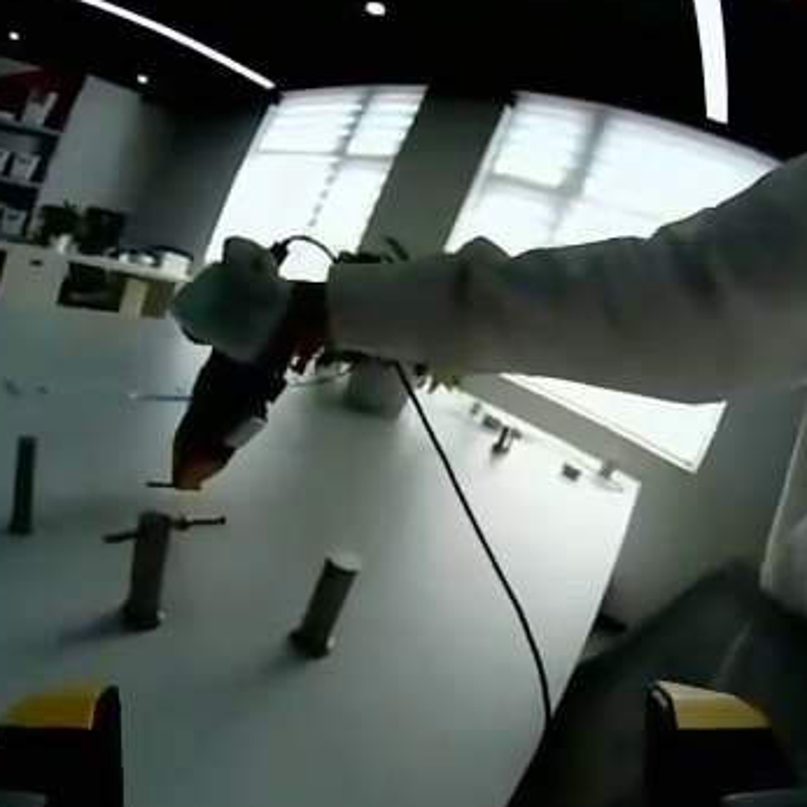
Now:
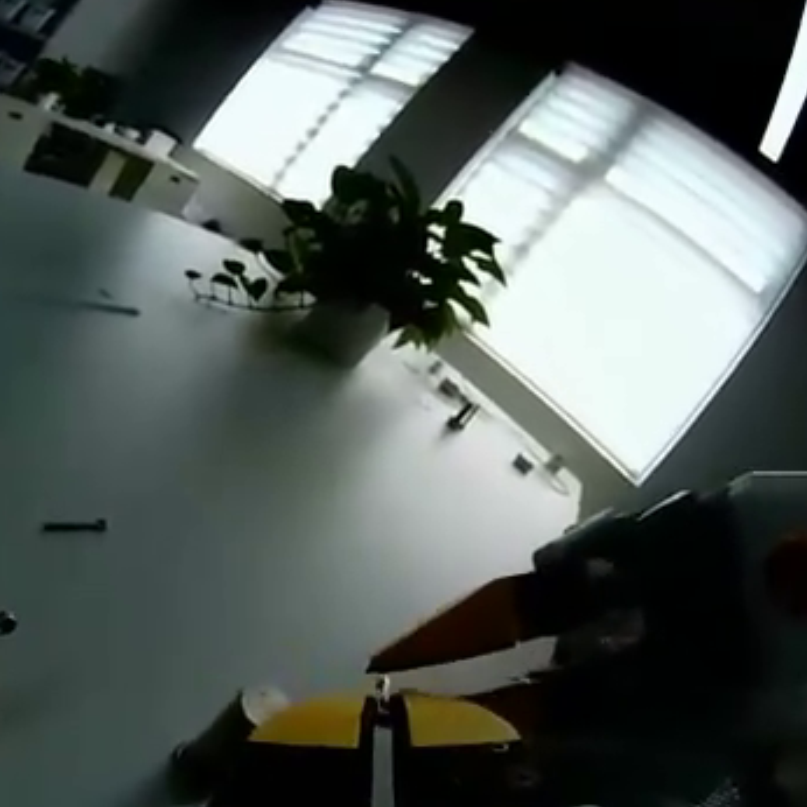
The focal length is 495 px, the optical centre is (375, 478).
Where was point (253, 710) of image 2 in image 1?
[343, 562]
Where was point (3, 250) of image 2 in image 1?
[88, 368]
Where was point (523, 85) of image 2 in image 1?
[486, 127]
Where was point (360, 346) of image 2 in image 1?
[397, 398]
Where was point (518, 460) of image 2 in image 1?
[566, 469]
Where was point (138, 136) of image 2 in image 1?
[153, 261]
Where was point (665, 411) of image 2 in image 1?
hidden
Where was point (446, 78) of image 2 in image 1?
[416, 139]
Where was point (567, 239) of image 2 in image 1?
hidden
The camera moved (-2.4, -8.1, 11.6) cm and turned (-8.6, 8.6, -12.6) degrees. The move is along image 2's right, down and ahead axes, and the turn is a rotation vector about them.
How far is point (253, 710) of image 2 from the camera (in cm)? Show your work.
Same point in image 1: (343, 562)
Lens distortion: too large to triangulate
Estimated depth ≈ 14.8 cm
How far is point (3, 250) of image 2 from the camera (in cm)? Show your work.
Same point in image 1: (88, 368)
Lens distortion: too large to triangulate
Estimated depth ≈ 38.6 cm
